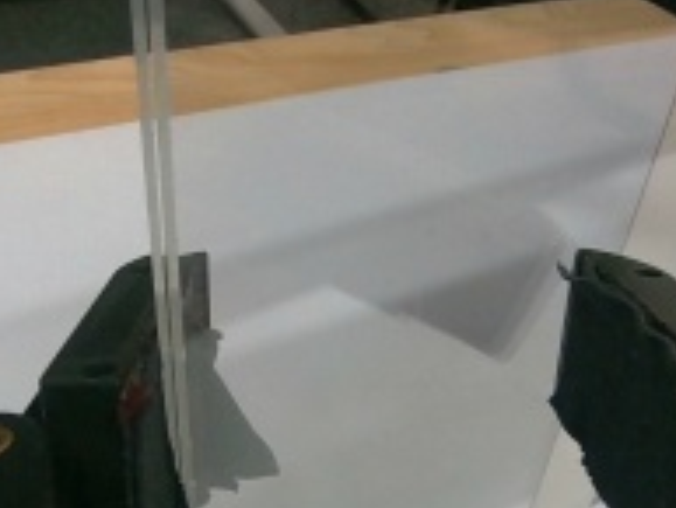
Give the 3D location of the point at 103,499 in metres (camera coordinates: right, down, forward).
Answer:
(-0.023, 0.024, 0.073)

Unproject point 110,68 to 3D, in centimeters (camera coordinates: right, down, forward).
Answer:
(-12.2, -9.9, 40.6)

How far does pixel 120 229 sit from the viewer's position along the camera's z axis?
0.941 feet

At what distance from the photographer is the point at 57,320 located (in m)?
0.249

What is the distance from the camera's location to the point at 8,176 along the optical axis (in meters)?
0.298

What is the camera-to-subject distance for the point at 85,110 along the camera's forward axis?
0.375m

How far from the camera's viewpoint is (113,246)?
0.280 metres

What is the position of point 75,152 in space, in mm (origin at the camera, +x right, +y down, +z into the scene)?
(-110, -42, 317)

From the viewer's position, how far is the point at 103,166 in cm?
31.4

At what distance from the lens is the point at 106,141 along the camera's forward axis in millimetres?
326

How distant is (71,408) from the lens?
0.072 m

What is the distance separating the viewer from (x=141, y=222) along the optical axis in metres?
0.293
